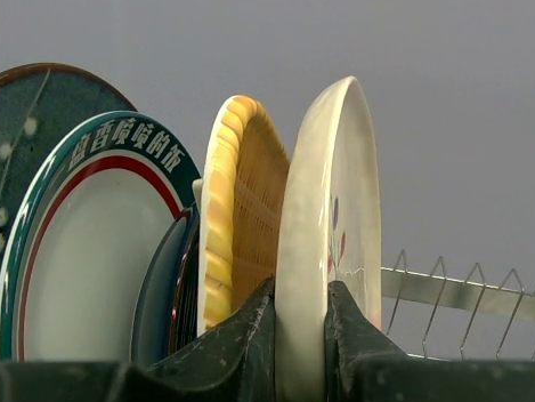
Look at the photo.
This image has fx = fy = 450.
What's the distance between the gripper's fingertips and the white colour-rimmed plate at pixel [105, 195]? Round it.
0.12 m
